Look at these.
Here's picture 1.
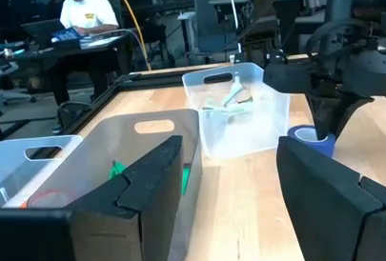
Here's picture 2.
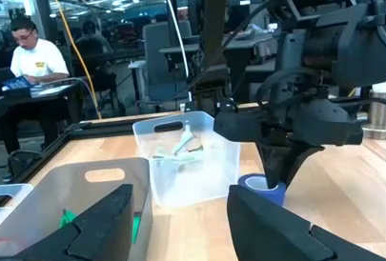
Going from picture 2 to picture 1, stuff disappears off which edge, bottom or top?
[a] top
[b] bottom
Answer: a
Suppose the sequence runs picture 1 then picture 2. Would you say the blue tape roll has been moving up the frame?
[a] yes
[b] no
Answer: b
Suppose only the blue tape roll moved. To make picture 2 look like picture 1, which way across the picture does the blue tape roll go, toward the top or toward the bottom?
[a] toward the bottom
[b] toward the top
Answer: b
